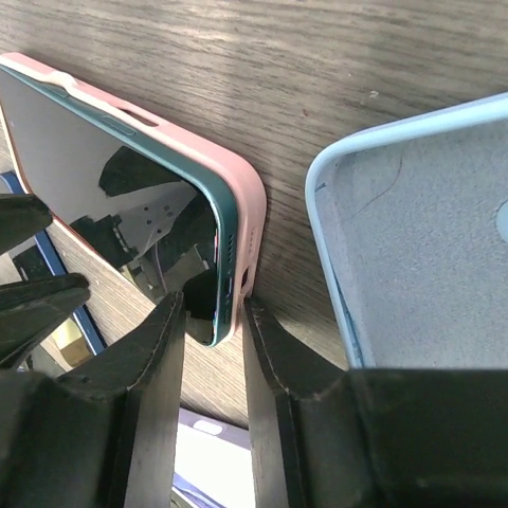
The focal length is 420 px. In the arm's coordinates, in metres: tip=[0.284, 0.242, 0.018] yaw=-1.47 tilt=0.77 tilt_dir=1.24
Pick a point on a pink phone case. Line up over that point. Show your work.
Pink phone case: pixel (239, 175)
Spot straight below the gripper: (213, 303)
Gap right in the image: about 0.010 m
Gap up in the image: about 0.052 m
Image right, in the arm's axes = (cos(yaw), sin(yaw)) = (cos(-1.47), sin(-1.47)) = (0.101, -0.995)
Image up, in the arm's axes = (-sin(yaw), cos(yaw)) = (0.995, 0.101)
Move = gap right * image right + gap up * image up = 0.010 * (0.101, -0.995) + 0.052 * (0.995, 0.101) = (0.053, -0.005) m
Goal = tip + move = (0.284, 0.242) + (0.053, -0.005) = (0.337, 0.237) m
Length of the move = sqrt(0.053^2 + (-0.005)^2) = 0.053 m
Already lined up (within 0.02 m)? 0.053 >= 0.02, so no
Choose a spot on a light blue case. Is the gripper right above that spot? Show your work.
Light blue case: pixel (437, 280)
Spot straight below the gripper: (213, 303)
Gap right in the image: about 0.065 m
Gap up in the image: about 0.041 m
Image right, in the arm's axes = (cos(yaw), sin(yaw)) = (cos(-1.47), sin(-1.47)) = (0.101, -0.995)
Image up, in the arm's axes = (-sin(yaw), cos(yaw)) = (0.995, 0.101)
Move = gap right * image right + gap up * image up = 0.065 * (0.101, -0.995) + 0.041 * (0.995, 0.101) = (0.047, -0.061) m
Goal = tip + move = (0.284, 0.242) + (0.047, -0.061) = (0.331, 0.181) m
Length of the move = sqrt(0.047^2 + (-0.061)^2) = 0.077 m
Lined up (within 0.02 m)? 0.077 >= 0.02, so no
